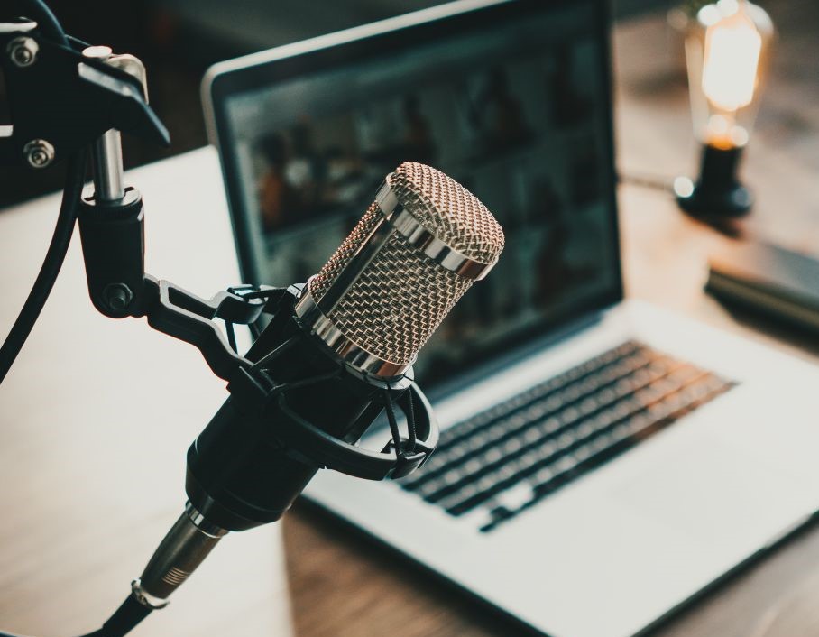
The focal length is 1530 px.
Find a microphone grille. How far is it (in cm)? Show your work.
Location: (405, 270)
Endpoints: (353, 340), (464, 189)
Span in the image = sqrt((464 - 353)**2 + (340 - 189)**2) = 187 px
Physical span ~ 7.2 cm
Depth = focal length * physical span / span in the image = 1530 * 7.2 / 187 = 58.9 cm
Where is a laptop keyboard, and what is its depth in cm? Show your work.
Location: (557, 433)
Endpoints: (419, 495), (706, 371)
Span in the image = sqrt((706 - 419)**2 + (495 - 371)**2) = 313 px
Physical span ~ 19.3 cm
Depth = focal length * physical span / span in the image = 1530 * 19.3 / 313 = 94.3 cm
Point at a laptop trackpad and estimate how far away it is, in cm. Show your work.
Location: (714, 493)
Endpoints: (615, 488), (803, 504)
Span in the image = sqrt((803 - 615)**2 + (504 - 488)**2) = 189 px
Physical span ~ 10.7 cm
Depth = focal length * physical span / span in the image = 1530 * 10.7 / 189 = 86.6 cm
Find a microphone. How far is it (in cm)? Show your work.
Location: (334, 368)
Endpoints: (150, 606), (467, 191)
Span in the image = sqrt((467 - 150)**2 + (606 - 191)**2) = 522 px
Physical span ~ 20.4 cm
Depth = focal length * physical span / span in the image = 1530 * 20.4 / 522 = 59.8 cm
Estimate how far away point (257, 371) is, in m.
0.591
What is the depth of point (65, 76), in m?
0.540
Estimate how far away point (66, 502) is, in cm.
90.8
